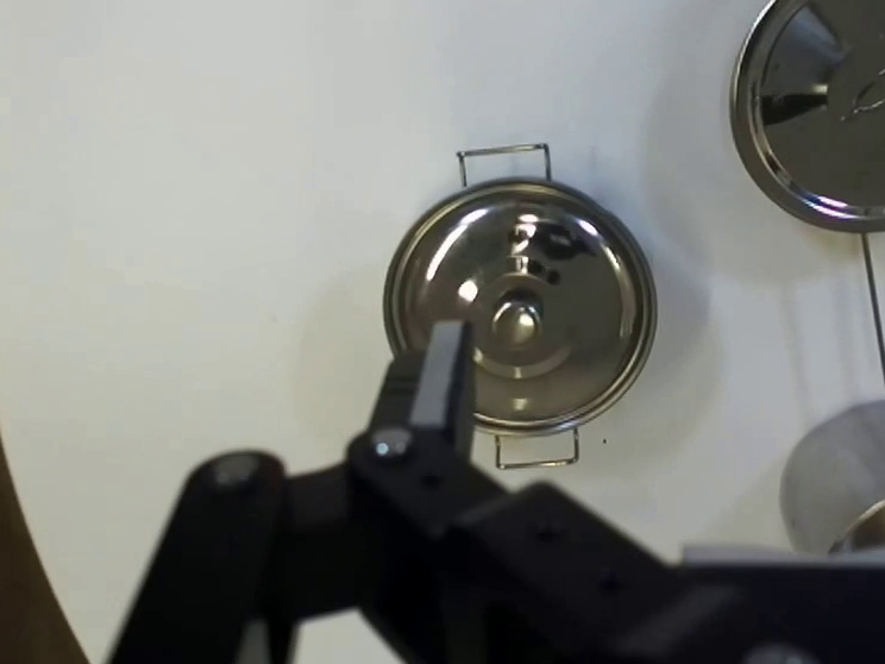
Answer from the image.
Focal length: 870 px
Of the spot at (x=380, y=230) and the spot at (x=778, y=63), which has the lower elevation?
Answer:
The spot at (x=380, y=230) is lower.
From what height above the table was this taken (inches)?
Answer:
It's 13.1 in up.
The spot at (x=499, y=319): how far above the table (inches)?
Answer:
It's 1.7 in up.
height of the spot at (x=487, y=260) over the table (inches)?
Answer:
It's 1.6 in up.
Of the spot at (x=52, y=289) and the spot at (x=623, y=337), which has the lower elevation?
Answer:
It's the spot at (x=52, y=289).
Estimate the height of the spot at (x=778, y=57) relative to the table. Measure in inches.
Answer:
It's 1.0 in up.
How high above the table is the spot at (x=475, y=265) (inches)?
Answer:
Its height is 1.6 in.
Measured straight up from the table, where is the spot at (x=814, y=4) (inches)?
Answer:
It's 1.0 in up.
